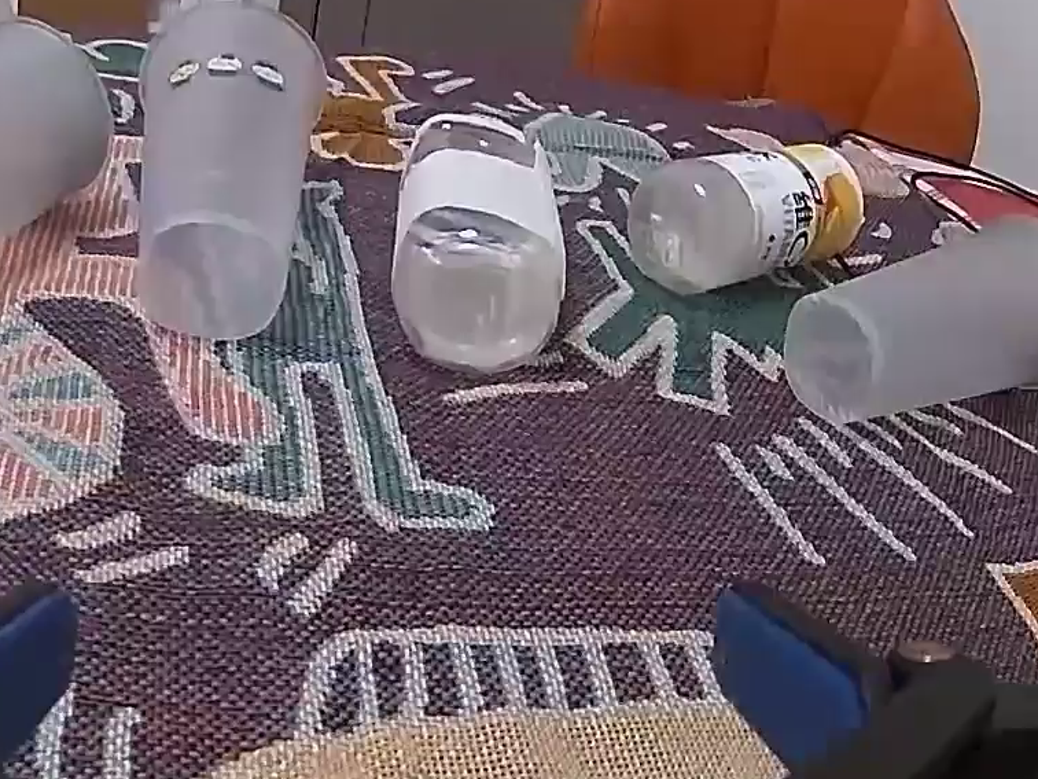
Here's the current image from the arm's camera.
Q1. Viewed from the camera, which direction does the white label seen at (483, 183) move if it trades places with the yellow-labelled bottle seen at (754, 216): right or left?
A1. right

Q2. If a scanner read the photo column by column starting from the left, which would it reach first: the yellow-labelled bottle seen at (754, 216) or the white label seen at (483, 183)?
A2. the white label

